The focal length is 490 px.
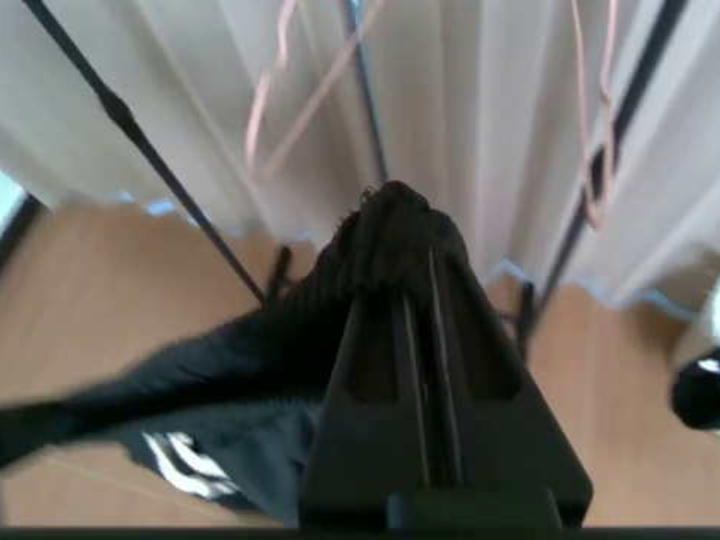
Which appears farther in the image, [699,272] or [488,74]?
[699,272]

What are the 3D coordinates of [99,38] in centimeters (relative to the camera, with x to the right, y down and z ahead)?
(-51.2, -45.7, 96.9)

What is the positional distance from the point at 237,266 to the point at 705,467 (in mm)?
1249

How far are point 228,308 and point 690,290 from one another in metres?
1.303

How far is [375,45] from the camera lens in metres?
0.750

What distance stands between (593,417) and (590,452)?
8.8 centimetres

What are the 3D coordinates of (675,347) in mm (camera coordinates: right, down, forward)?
(840, 206, 1261)

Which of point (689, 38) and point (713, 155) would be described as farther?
point (713, 155)

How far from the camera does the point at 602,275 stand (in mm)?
1289

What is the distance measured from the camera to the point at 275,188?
131.6 centimetres

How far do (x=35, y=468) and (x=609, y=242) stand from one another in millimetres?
1668

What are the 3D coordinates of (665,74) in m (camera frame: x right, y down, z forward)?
(0.474, -0.304, 0.734)

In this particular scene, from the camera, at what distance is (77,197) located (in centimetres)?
180.5

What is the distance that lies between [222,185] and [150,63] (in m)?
0.437

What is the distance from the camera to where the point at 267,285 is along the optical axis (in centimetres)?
154.5

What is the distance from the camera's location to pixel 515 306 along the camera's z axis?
4.568 ft

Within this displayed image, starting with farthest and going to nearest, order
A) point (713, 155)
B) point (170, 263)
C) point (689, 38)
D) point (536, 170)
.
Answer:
1. point (170, 263)
2. point (536, 170)
3. point (713, 155)
4. point (689, 38)

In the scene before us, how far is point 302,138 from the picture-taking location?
1058 mm

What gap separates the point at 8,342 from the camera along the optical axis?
1.617m

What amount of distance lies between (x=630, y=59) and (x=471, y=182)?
0.383m

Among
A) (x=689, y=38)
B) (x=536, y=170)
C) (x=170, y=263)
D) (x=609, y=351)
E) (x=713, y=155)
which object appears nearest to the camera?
(x=689, y=38)

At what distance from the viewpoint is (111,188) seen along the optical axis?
169.2cm

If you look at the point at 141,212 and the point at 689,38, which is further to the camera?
the point at 141,212
